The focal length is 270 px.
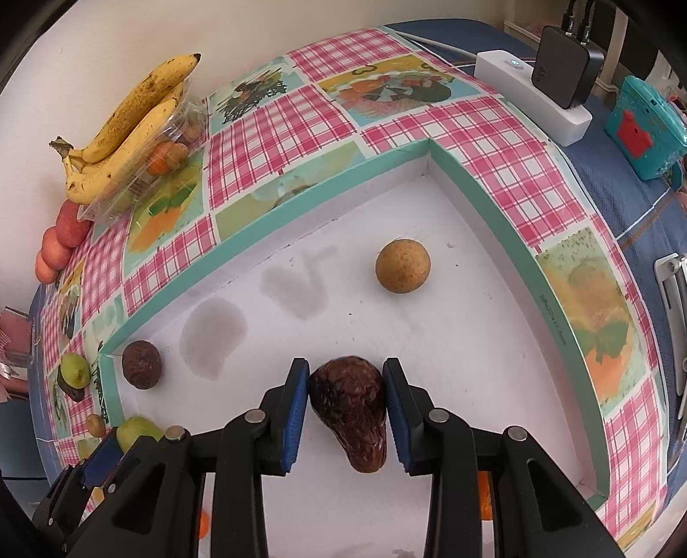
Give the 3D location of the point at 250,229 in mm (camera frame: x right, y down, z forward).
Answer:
(-49, -27, 135)

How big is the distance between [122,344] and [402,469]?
0.702ft

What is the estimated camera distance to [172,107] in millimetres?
183

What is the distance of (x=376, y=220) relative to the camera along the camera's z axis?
0.15 metres

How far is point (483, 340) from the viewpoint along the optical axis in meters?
0.12

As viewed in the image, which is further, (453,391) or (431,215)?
(431,215)

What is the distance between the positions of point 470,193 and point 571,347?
89mm

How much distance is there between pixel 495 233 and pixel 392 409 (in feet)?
0.31

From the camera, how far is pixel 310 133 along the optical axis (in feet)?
0.58

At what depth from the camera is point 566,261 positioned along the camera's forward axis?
0.389 feet

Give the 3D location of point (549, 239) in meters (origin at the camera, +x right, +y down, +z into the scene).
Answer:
(0.123, -0.026, 0.125)

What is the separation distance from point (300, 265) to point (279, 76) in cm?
24.8

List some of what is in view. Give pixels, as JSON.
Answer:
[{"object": "orange fruit", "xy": [485, 495]}]

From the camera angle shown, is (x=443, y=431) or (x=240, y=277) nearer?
(x=443, y=431)

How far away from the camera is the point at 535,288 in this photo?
0.10 meters

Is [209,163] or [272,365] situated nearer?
[272,365]

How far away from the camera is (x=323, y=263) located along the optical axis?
148mm

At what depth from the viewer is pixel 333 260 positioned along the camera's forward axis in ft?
0.48
